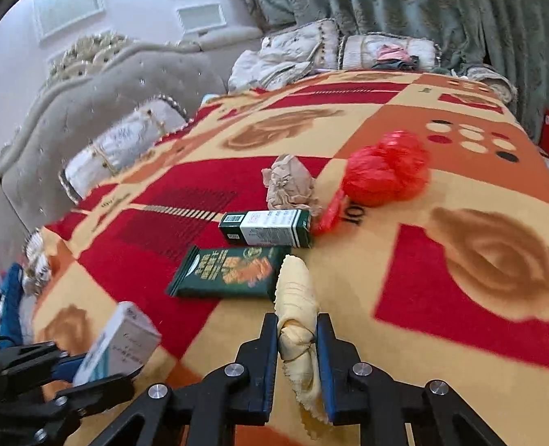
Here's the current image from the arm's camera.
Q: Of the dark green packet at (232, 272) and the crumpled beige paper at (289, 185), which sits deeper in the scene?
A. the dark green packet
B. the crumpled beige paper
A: B
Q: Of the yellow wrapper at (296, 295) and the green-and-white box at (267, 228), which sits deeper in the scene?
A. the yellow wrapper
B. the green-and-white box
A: B
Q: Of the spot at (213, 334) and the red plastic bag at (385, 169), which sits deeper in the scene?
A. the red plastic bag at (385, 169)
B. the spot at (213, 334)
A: A
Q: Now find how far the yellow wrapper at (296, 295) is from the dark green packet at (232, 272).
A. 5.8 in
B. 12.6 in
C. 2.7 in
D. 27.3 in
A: C
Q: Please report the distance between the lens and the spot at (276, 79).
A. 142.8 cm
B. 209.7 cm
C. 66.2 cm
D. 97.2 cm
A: A
